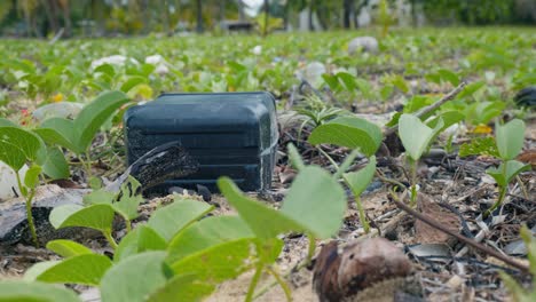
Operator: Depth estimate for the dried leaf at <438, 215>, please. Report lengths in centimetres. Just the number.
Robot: 103.1
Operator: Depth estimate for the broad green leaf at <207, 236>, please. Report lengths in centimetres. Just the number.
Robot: 80.2
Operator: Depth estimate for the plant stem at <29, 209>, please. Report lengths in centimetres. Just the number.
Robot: 101.6
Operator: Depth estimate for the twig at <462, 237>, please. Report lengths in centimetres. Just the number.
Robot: 87.7
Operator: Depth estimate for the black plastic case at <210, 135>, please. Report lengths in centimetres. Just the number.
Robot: 123.1
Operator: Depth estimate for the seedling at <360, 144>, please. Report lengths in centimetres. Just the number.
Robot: 102.0
